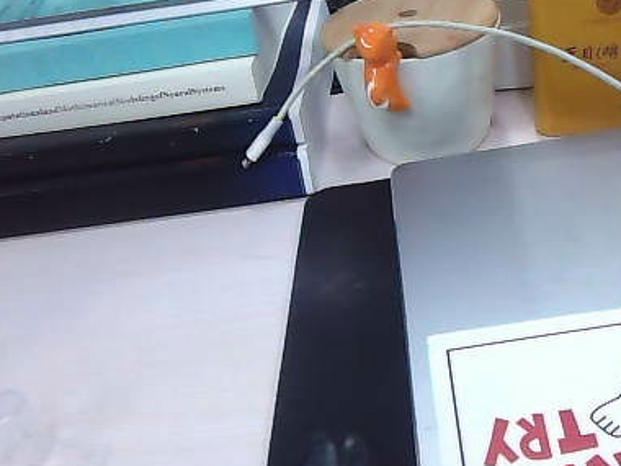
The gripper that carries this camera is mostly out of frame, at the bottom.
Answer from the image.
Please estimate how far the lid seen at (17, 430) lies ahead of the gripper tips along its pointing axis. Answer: 14.0 centimetres
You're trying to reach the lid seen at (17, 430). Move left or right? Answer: Left
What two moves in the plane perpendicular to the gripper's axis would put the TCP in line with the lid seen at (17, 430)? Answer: 15.8 centimetres to the left, then 17.6 centimetres down
